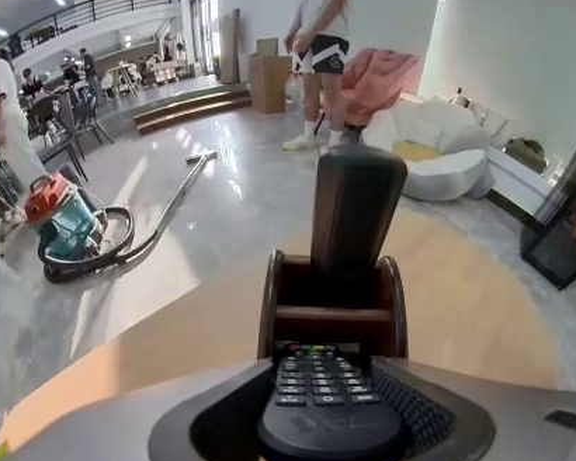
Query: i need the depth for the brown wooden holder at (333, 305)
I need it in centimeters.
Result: 14 centimeters
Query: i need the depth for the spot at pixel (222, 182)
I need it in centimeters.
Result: 141 centimeters
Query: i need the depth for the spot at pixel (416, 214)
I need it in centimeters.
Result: 39 centimeters
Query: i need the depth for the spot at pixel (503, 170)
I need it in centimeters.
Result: 112 centimeters
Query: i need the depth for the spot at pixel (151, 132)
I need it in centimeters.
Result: 249 centimeters
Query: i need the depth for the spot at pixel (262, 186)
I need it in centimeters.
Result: 136 centimeters
